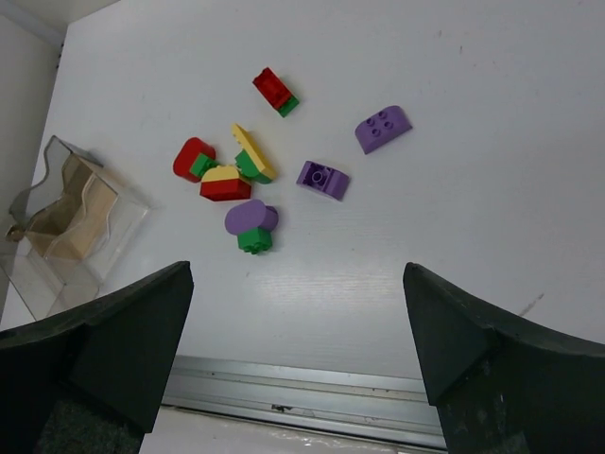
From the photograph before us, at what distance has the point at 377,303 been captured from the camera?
0.41 m

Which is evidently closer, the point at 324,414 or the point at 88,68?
the point at 324,414

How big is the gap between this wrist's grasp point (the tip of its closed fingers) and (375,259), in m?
0.28

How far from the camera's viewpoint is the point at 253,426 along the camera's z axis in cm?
43.2

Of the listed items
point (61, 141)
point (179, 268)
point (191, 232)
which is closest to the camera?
point (179, 268)

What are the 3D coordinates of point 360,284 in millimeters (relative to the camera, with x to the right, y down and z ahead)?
(57, 68, 422)

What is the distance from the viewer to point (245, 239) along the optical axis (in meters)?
0.46

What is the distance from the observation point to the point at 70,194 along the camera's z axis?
63.8cm

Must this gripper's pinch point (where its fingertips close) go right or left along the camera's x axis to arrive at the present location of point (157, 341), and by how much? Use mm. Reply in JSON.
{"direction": "left", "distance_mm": 43}

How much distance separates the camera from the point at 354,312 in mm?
417

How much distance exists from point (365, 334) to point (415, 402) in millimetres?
83

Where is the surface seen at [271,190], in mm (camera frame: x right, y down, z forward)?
(-53, -46, 502)

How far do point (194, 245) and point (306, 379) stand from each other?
0.813 feet

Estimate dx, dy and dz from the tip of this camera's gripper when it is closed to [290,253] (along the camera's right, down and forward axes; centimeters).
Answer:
(-1.9, 1.8, 31.9)

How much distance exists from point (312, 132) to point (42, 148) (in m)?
0.63

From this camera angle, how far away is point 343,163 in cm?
46.7

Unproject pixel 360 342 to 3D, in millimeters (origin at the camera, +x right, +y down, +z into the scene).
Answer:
(55, 130, 407)

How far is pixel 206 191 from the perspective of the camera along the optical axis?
0.51 metres

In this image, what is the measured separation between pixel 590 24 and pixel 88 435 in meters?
0.52

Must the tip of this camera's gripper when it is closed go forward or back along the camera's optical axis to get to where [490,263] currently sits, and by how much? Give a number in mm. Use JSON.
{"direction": "forward", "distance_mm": 222}

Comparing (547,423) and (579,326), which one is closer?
(547,423)

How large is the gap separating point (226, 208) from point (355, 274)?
215 mm

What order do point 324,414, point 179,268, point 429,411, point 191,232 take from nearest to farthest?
point 179,268
point 429,411
point 324,414
point 191,232

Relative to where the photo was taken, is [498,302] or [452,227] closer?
[498,302]

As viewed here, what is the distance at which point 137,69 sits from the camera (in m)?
0.69

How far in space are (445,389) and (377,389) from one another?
0.32 meters

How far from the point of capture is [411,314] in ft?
0.45
